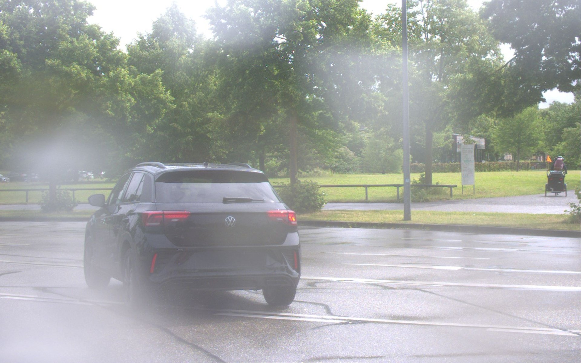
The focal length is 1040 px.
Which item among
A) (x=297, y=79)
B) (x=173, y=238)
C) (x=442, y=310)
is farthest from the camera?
(x=297, y=79)

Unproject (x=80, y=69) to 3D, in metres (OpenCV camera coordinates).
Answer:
(-7.17, -3.73, 35.77)

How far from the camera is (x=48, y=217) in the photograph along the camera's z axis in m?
35.0

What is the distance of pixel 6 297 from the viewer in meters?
12.3

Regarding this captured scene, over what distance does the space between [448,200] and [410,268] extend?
23085mm

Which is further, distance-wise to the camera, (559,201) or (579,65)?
(559,201)

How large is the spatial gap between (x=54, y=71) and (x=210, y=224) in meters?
28.3

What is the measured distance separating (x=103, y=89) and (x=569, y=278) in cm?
2553

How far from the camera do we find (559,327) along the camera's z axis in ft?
32.2

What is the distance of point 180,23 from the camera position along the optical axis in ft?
148

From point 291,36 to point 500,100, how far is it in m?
7.04

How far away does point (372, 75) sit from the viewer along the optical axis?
31.2 m

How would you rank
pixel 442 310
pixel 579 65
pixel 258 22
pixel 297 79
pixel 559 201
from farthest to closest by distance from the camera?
pixel 559 201, pixel 297 79, pixel 258 22, pixel 579 65, pixel 442 310

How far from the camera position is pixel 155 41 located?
45.3 meters

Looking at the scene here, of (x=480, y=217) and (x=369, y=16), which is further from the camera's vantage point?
(x=369, y=16)

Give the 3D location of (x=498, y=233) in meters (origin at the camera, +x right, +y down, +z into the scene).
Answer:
(5.12, 1.35, 25.30)

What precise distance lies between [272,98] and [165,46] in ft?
43.6

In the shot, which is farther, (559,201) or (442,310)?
(559,201)

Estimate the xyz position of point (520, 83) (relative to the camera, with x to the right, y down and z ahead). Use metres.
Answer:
(6.13, -2.48, 27.37)

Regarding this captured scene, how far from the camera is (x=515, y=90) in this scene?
28.0 metres

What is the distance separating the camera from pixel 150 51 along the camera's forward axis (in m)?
44.1

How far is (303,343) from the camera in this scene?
951 cm

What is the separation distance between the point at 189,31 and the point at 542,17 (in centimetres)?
2188
